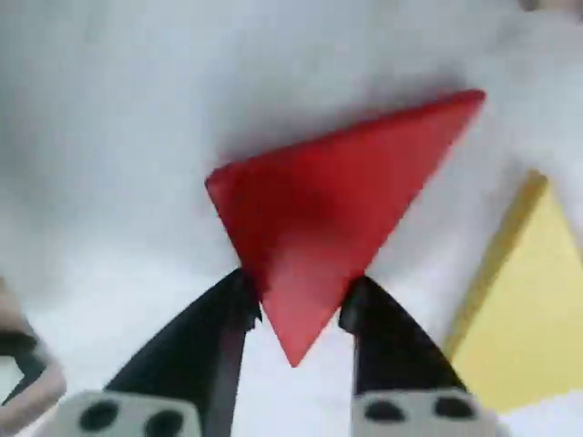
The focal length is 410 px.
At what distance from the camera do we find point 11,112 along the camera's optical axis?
124mm

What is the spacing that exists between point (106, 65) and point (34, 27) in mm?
21

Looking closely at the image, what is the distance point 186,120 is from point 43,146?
51 mm

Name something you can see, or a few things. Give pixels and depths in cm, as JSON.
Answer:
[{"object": "red triangle", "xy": [328, 209], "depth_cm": 10.8}]

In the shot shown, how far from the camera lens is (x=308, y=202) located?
10.7 centimetres

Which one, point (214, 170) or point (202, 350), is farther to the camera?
point (214, 170)

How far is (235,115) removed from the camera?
0.356 feet

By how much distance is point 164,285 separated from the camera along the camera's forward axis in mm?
140

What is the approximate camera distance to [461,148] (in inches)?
3.95

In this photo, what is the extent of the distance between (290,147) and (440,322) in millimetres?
70

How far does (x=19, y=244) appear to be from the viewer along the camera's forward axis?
5.81 inches

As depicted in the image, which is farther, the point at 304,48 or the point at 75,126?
the point at 75,126

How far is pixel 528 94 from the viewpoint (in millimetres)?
91

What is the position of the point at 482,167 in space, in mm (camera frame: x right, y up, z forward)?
(44, 13, 101)

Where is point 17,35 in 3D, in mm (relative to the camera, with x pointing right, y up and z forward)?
(-77, 50, 111)

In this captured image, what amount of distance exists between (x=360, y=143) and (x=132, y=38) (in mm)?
65

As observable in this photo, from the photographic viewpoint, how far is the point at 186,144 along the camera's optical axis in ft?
0.380

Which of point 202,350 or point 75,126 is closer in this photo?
point 202,350
